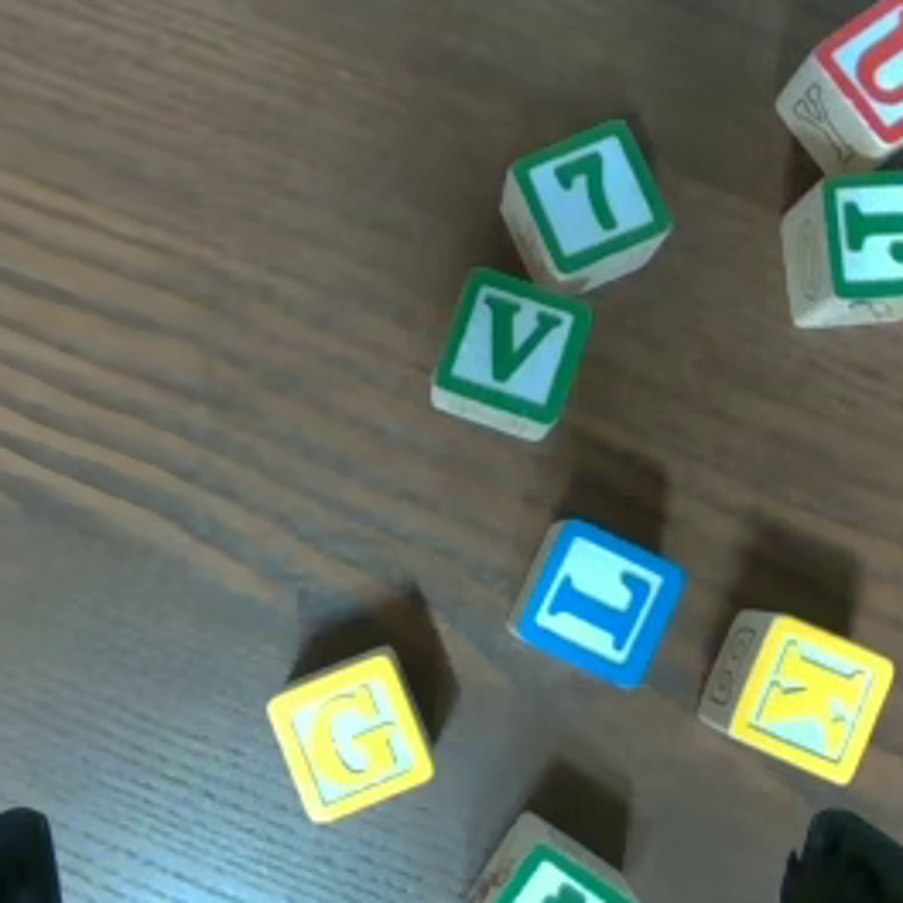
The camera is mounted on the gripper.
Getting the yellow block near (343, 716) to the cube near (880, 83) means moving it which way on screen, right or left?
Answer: right
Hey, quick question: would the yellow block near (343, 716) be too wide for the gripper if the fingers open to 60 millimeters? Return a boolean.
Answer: false
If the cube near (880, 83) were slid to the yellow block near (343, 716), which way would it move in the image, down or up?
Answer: down
